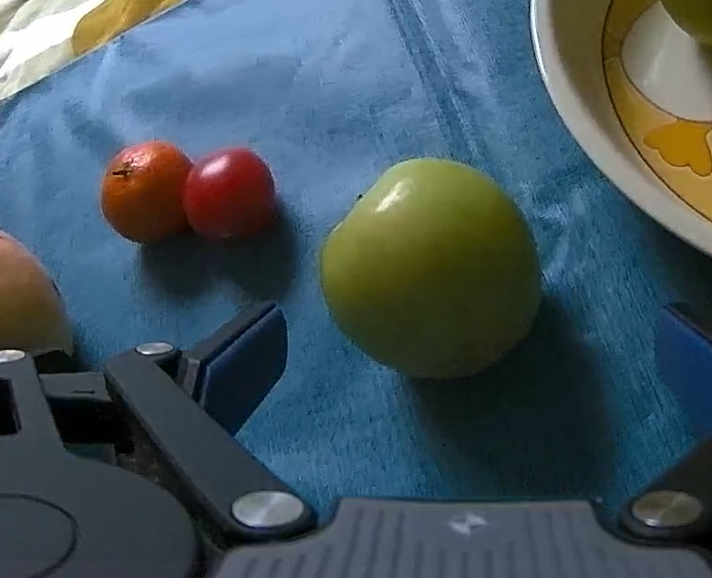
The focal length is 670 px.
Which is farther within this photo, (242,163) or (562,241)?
(242,163)

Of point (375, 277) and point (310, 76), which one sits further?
point (310, 76)

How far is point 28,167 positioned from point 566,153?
0.24 m

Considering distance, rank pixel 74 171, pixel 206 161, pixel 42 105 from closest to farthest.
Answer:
pixel 206 161 → pixel 74 171 → pixel 42 105

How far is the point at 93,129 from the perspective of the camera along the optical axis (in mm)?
288

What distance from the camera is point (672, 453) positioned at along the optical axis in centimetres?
15.3

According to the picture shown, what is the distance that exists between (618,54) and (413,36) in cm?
7.9

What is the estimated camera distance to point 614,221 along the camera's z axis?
180 millimetres

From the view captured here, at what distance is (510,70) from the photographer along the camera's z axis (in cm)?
21.8

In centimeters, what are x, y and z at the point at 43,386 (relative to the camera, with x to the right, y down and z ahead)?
(-4.5, 1.5, 8.9)

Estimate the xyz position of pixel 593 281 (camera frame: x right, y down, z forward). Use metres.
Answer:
(0.064, -0.001, 0.177)

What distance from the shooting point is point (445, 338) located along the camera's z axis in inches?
6.23

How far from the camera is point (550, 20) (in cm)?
17.9

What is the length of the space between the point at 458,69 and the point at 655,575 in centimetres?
20.5

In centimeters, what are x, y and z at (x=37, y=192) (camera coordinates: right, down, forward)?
(-14.6, -3.7, 28.5)

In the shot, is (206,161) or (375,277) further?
(206,161)

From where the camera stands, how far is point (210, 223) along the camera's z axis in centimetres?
21.7

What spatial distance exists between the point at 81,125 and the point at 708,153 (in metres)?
0.26

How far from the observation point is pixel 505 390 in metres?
0.18

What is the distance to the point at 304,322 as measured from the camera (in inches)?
8.25

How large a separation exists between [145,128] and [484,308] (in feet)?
0.60

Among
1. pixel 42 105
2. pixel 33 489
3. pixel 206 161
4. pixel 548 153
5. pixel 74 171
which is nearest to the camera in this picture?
pixel 33 489

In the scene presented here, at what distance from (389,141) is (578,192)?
2.69 inches
